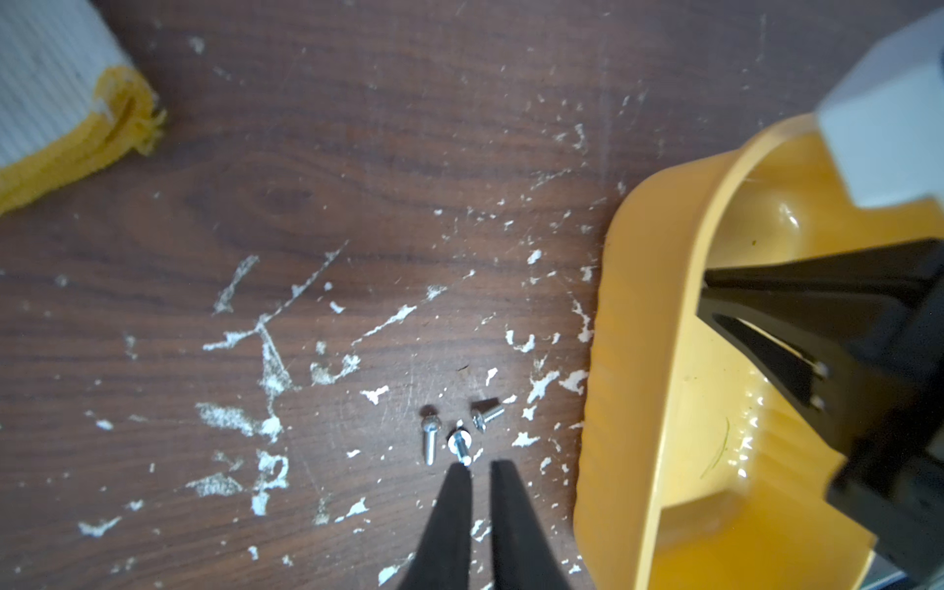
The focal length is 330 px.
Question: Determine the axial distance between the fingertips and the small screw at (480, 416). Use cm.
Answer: 6.0 centimetres

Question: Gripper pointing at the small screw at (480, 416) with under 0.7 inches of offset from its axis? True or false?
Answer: False

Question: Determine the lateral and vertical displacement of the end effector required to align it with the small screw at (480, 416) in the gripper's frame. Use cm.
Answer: Right by 0.2 centimetres, down by 4.0 centimetres

